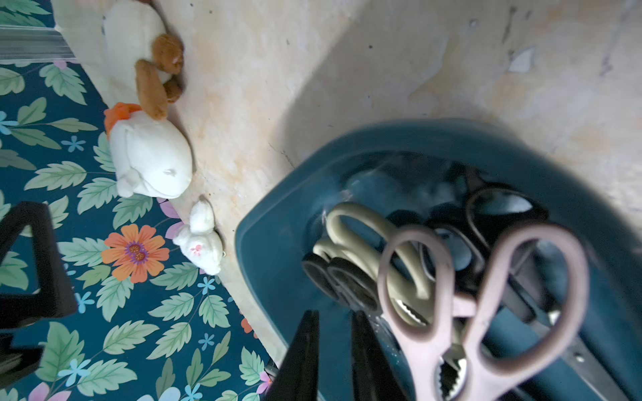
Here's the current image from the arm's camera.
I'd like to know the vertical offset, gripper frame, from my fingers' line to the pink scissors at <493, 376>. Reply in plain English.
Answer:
Estimate: 0.3 inches down.
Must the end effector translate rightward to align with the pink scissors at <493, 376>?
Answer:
Yes.
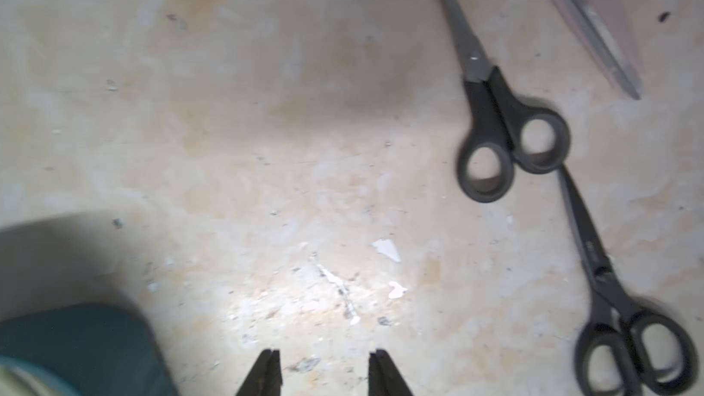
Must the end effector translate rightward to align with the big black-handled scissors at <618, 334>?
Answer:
Yes.
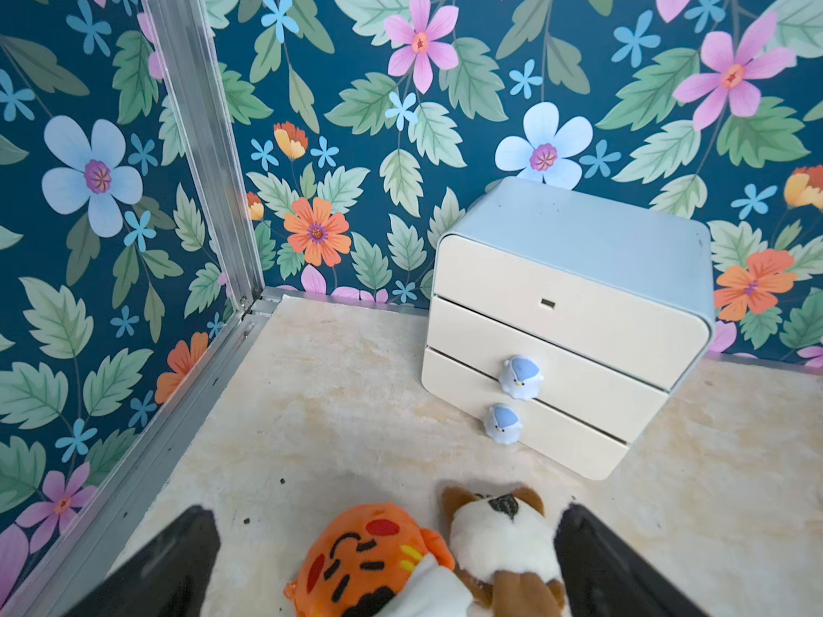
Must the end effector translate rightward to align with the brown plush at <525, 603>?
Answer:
Yes.
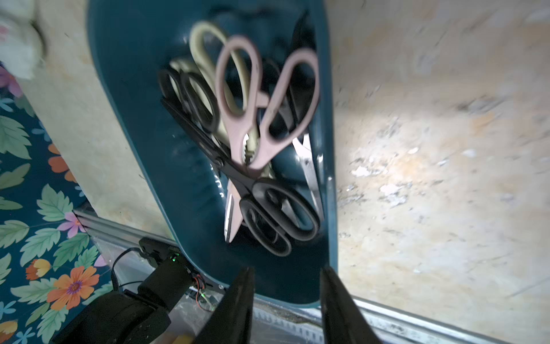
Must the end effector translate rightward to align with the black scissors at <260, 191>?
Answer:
No.
